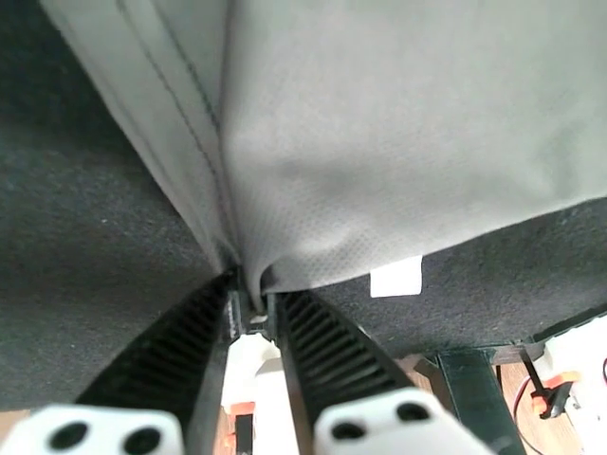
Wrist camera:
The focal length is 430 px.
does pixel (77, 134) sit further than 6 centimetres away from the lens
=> Yes
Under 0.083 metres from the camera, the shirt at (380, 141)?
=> No
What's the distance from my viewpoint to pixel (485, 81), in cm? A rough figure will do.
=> 12 centimetres
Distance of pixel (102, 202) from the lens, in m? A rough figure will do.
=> 0.13 metres
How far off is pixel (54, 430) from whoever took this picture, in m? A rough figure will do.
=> 0.07 metres
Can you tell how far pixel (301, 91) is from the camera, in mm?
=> 107 millimetres
